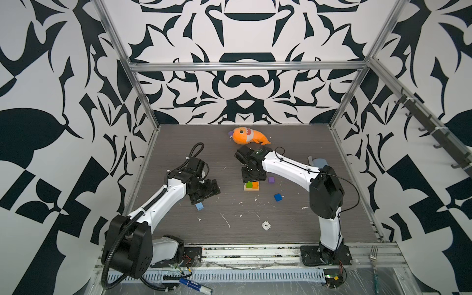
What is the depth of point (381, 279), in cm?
70.3
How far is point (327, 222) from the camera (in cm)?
56.4
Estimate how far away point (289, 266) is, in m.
0.733
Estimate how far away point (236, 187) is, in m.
0.950
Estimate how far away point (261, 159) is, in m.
0.627
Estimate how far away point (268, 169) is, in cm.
63.2
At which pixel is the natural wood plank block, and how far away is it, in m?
(246, 189), 0.935 m
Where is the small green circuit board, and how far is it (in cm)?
(333, 279), 71.1 cm
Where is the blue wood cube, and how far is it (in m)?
(278, 197), 0.920 m
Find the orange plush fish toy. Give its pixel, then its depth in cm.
(243, 138), 106.5 cm
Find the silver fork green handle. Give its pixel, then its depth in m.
(373, 256), 0.749 m
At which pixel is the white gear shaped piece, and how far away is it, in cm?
(266, 225), 83.1 cm
